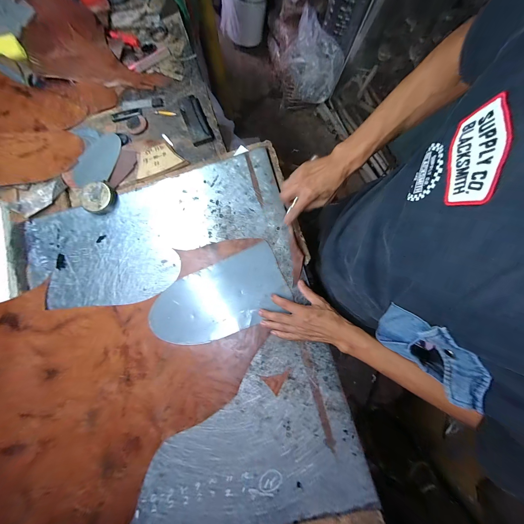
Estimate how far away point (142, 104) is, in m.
0.616
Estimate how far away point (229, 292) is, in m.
0.488
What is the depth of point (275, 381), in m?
0.460
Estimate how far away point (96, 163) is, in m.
0.582
